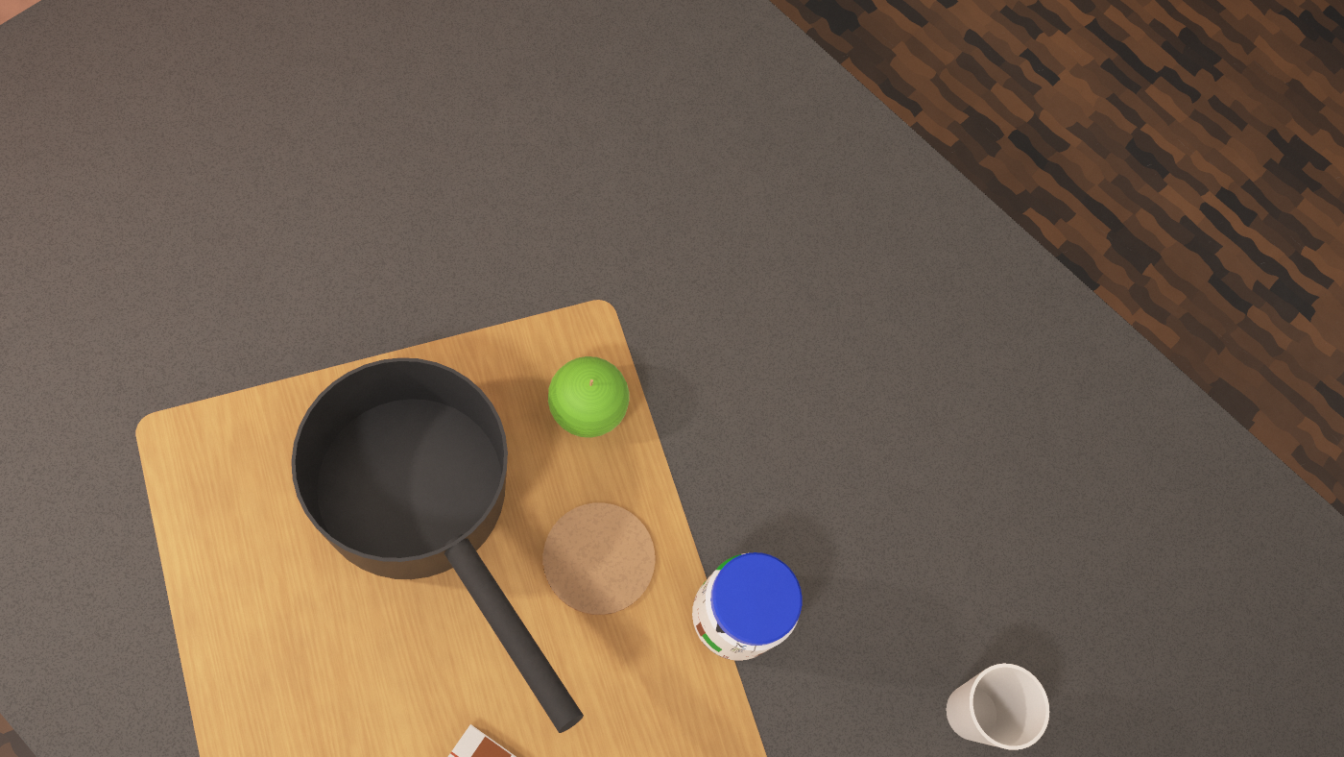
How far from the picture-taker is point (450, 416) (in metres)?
1.032

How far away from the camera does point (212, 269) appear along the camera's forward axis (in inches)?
41.56

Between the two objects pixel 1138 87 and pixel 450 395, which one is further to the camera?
pixel 1138 87

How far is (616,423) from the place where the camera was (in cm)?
101.3

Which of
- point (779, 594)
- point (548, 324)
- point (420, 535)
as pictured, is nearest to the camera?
point (779, 594)

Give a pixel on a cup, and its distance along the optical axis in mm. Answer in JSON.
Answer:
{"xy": [1000, 708], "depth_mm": 1000}

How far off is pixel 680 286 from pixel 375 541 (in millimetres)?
369

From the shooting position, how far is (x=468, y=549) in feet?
2.966

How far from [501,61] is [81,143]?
0.406m

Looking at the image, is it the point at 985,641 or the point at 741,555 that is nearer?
the point at 741,555

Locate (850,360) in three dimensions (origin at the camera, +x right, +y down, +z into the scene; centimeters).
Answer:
(17.2, -1.7, 110.7)

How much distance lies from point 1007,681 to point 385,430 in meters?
0.580

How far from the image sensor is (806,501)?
3.456ft

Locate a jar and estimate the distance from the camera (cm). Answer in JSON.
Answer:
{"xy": [747, 606], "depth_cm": 91.2}

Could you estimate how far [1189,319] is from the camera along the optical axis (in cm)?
197.8

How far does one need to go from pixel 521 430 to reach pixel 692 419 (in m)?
0.158

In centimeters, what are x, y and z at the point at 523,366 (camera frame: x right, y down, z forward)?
(-13.7, -1.1, 106.1)

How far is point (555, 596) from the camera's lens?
99.5 cm

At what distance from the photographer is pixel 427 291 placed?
1.075m
